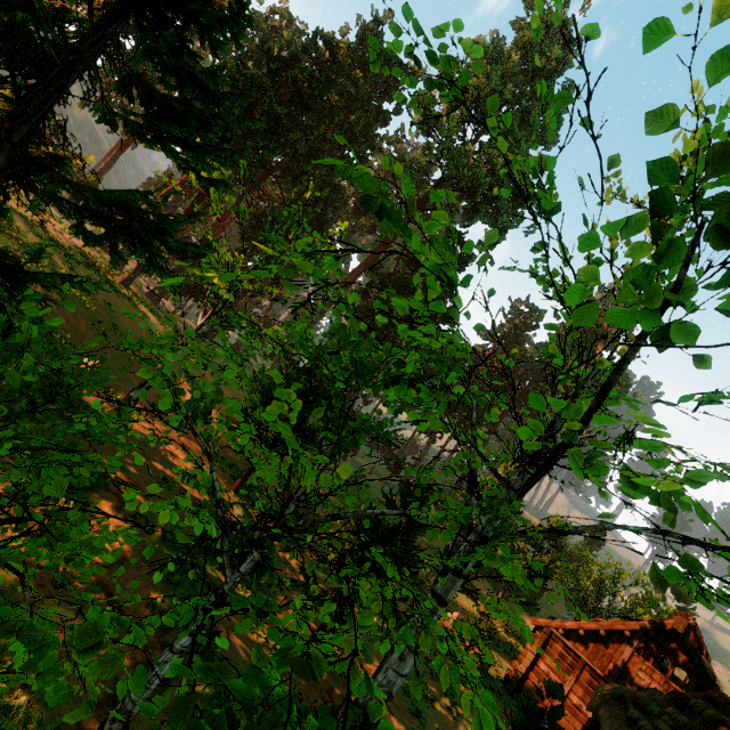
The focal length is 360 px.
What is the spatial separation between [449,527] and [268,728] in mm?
3153

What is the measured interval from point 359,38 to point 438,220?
44629mm

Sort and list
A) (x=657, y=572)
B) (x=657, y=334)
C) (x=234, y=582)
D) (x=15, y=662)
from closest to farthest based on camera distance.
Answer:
1. (x=15, y=662)
2. (x=657, y=334)
3. (x=234, y=582)
4. (x=657, y=572)

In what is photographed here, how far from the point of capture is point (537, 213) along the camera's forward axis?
7.46 metres

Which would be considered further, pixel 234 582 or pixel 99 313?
pixel 99 313

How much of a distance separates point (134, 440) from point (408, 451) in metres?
57.9

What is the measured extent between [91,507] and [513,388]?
6.84 m

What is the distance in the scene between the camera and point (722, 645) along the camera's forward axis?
7975 centimetres

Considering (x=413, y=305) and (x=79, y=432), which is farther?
(x=79, y=432)

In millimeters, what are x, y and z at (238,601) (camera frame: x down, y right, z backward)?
(1929, -1027, -2975)

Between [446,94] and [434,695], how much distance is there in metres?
18.6

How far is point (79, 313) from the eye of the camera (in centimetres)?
1719

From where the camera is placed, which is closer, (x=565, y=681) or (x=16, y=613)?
(x=16, y=613)

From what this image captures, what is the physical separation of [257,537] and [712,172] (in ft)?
20.0

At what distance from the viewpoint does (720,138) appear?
5.14 meters

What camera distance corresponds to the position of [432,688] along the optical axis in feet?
46.8

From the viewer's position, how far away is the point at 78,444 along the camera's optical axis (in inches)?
138

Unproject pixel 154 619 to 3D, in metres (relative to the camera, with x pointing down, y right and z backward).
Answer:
(2.10, -1.73, -3.00)

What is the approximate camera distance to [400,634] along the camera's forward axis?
94.4 inches

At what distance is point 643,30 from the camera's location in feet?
9.71

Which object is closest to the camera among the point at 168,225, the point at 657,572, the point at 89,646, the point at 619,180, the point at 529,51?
the point at 89,646

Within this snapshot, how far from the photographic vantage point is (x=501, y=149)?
5.17 meters

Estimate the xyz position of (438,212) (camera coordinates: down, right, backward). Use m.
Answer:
(-1.98, 0.96, -4.74)
